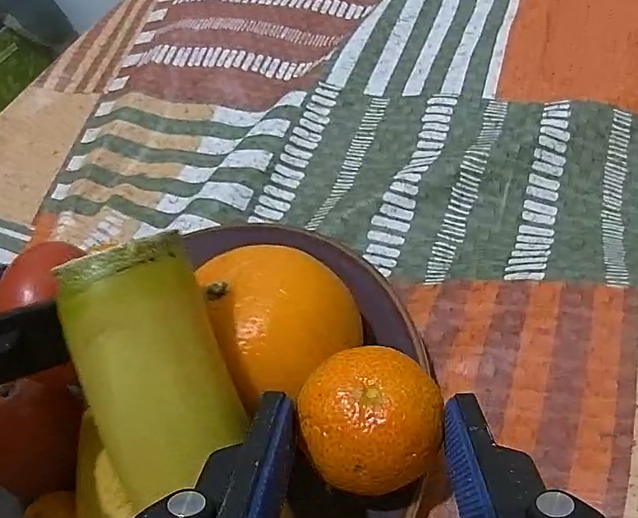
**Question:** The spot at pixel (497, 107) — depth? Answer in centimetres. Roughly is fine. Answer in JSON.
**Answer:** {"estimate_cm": 25}

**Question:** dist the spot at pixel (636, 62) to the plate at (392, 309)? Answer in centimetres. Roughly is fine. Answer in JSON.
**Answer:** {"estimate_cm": 22}

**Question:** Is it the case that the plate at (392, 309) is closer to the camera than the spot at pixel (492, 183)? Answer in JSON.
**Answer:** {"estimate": true}

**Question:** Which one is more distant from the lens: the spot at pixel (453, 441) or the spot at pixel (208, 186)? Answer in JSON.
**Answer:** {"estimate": "spot at pixel (208, 186)"}

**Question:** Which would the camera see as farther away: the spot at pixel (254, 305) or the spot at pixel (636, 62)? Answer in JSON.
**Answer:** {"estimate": "spot at pixel (636, 62)"}

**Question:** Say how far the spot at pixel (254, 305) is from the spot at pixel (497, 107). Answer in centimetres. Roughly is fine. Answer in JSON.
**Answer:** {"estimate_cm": 18}

